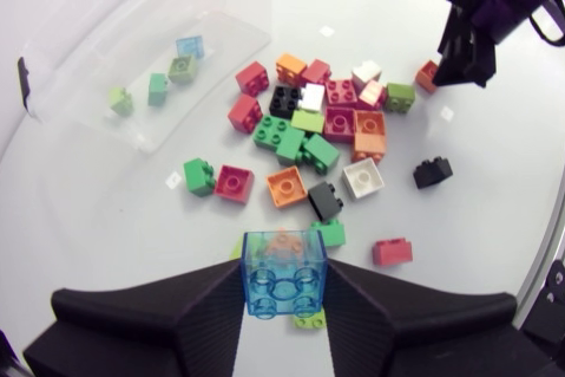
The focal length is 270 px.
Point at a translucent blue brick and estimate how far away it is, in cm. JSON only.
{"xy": [284, 271], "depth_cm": 9.6}
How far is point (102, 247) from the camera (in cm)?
28.4
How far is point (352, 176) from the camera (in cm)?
25.8
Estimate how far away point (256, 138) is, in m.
0.272
